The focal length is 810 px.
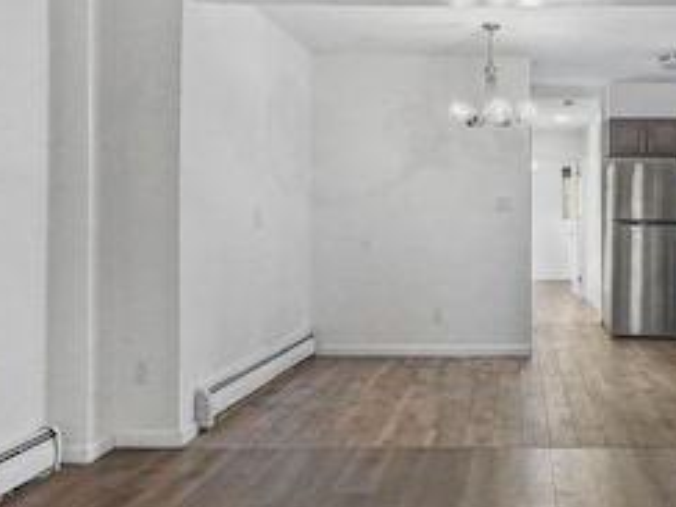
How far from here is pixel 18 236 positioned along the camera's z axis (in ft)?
12.8

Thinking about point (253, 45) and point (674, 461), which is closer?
point (674, 461)

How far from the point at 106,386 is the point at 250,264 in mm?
1407

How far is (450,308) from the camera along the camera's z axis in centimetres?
665

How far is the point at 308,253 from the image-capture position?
6805 millimetres

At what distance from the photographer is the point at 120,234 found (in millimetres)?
4294

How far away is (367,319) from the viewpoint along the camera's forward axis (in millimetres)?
6792

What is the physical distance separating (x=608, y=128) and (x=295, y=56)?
3169 millimetres

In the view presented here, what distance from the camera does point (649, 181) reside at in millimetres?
6917

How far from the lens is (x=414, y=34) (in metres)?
5.83

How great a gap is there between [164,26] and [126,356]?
1.62 meters

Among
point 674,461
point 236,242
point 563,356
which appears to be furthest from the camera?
point 563,356

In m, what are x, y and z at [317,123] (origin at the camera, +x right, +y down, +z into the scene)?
(-0.13, -1.09, 6.84)

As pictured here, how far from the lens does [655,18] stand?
4877 mm

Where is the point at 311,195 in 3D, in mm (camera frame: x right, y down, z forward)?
(-165, -492, 6864)

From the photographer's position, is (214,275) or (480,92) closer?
(214,275)

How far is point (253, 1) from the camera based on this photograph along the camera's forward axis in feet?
14.1

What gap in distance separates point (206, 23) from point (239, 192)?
1.11 m

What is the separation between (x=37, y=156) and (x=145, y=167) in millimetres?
467

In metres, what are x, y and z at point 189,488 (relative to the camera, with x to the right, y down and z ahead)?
(-0.57, 0.97, 3.71)

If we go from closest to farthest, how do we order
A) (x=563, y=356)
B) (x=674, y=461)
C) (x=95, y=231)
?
(x=674, y=461)
(x=95, y=231)
(x=563, y=356)

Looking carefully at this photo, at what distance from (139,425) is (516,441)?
184 cm

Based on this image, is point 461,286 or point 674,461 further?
point 461,286
